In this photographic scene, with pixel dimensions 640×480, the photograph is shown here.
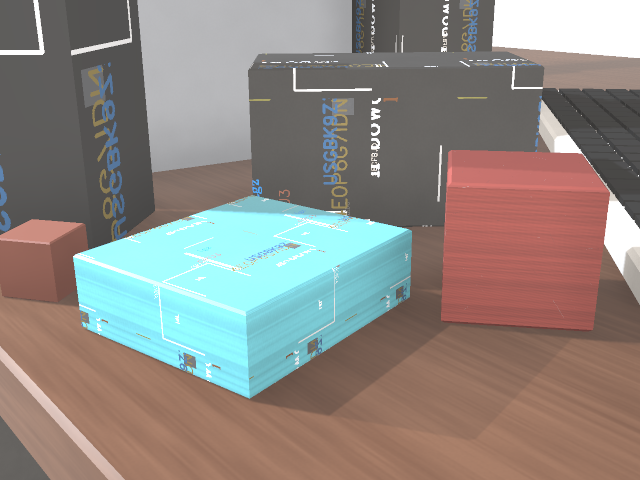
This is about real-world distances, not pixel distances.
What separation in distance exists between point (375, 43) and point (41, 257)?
28.6 cm

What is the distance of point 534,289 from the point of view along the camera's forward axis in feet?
0.798

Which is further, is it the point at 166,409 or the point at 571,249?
the point at 571,249

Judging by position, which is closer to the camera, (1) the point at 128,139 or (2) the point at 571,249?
(2) the point at 571,249

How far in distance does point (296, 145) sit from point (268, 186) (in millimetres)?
23

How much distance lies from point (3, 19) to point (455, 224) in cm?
18.5

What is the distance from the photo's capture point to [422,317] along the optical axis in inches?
10.14

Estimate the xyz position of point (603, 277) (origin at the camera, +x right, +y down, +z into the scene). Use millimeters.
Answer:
(109, 14, 290)

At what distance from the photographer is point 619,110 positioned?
21.15 inches

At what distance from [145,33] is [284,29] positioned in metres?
0.088

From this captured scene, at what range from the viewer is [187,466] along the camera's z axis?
0.593 feet

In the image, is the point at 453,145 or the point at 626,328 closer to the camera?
the point at 626,328

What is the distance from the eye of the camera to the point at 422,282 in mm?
287

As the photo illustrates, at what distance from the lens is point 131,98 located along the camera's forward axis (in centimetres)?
34.0

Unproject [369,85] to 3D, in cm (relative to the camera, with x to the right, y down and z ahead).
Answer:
(2.1, -6.7, 32.7)

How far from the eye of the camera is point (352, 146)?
0.335 metres

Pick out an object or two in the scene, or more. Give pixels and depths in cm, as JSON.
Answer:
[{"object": "box", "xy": [383, 126], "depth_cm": 33.3}, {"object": "block", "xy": [522, 239], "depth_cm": 23.8}]

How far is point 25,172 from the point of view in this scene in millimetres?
303
